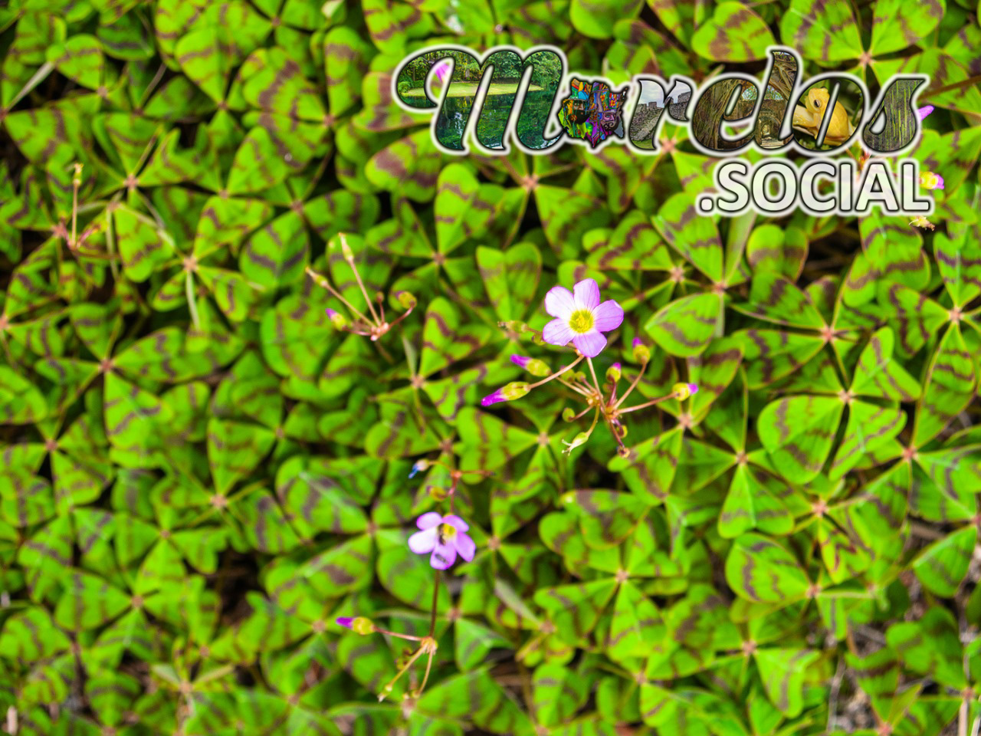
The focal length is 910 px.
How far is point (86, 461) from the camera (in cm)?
26.5
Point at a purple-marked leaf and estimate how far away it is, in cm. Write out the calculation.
Position in the image: (945, 386)
Opposite edges: (920, 447), (959, 326)
Apparent size = sqrt((959 - 920)^2 + (447 - 326)^2) = 127 px
Real size: about 3.3 cm
Distance = focal length * real size / apparent size = 910 * 3.3 / 127 = 23.6 cm
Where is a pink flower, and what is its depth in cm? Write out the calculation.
Position in the image: (581, 317)
Opposite edges: (546, 308), (619, 326)
Apparent size = sqrt((619 - 546)^2 + (326 - 308)^2) = 75 px
Real size: about 1.7 cm
Distance = focal length * real size / apparent size = 910 * 1.7 / 75 = 20.6 cm
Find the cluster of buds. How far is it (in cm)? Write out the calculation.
Position in the image: (587, 346)
Opposite edges: (547, 294), (628, 455)
Apparent size = sqrt((628 - 547)^2 + (455 - 294)^2) = 180 px
Real size: about 4.1 cm
Distance = focal length * real size / apparent size = 910 * 4.1 / 180 = 20.7 cm
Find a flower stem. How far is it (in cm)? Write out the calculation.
Position in the image: (647, 403)
Opposite edges: (617, 412), (674, 395)
Apparent size = sqrt((674 - 617)^2 + (412 - 395)^2) = 59 px
Real size: about 1.4 cm
Distance = focal length * real size / apparent size = 910 * 1.4 / 59 = 21.6 cm
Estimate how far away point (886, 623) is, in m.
0.262
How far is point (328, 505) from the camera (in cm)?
25.2
